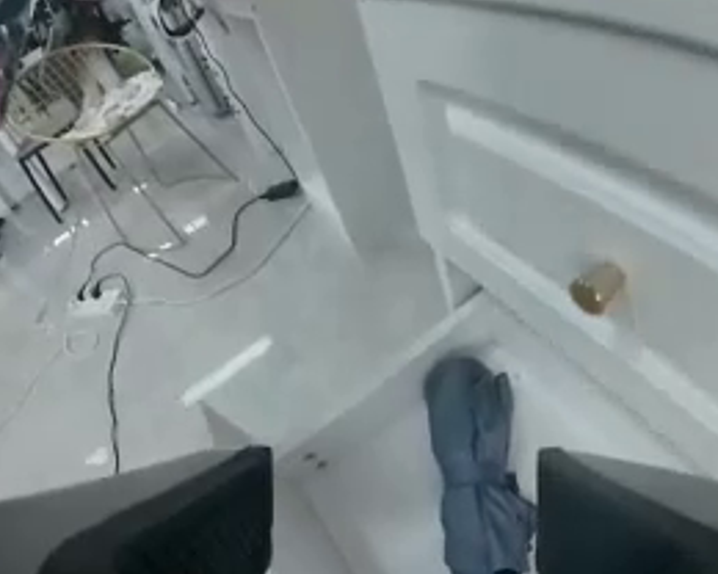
(1) how far away is the point at (x=211, y=244) from the camera in this shot
Solution: 4.6 ft
(2) how far away is the point at (x=283, y=269) from the camera in this shot
Solution: 4.0 ft
(3) how far away is the point at (x=216, y=86) from the camera in this shot
Solution: 7.2 ft
(4) how far away is the point at (x=75, y=180) from the camera in this shot
Solution: 7.5 ft
(5) how far away is the point at (x=142, y=376) from the camera in this shot
Solution: 3.6 ft
